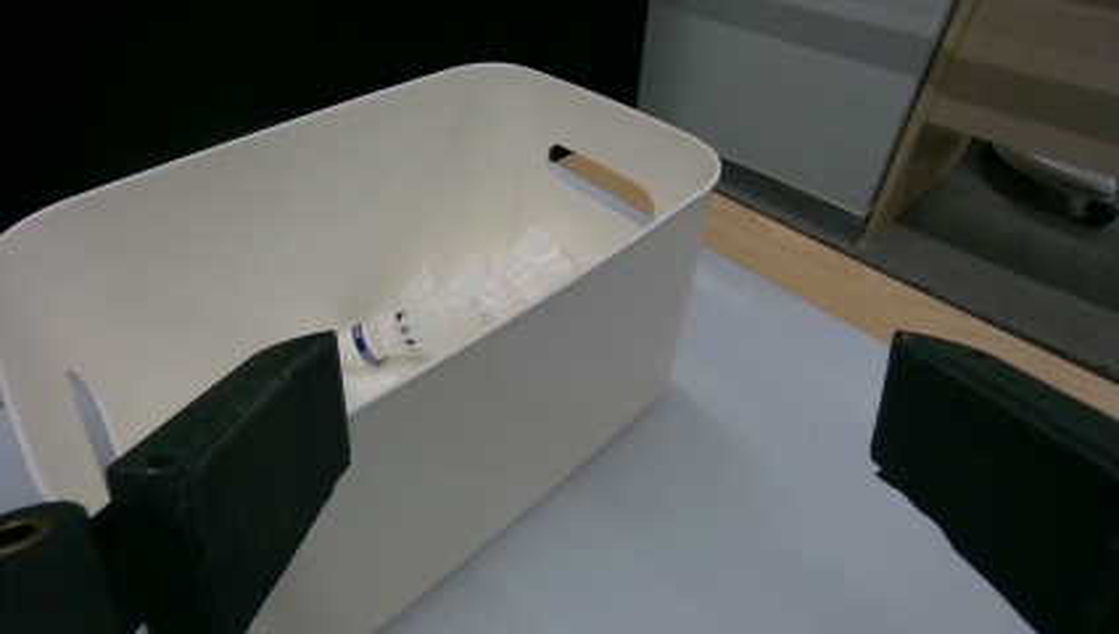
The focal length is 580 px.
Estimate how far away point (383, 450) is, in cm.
17.5
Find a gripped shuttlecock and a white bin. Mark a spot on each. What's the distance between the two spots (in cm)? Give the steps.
Gripped shuttlecock: at (442, 313), depth ~ 33.3 cm
White bin: at (236, 252), depth ~ 29.1 cm
Gap in the image plane ~ 10.1 cm
Depth gap = 33.3 - 29.1 = 4.2 cm
Straight-line distance = sqrt(gap in the image plane**2 + depth gap**2) = sqrt(10.1**2 + 4.2**2) = 10.9 cm
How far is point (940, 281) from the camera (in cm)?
133.3
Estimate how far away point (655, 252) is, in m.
0.226
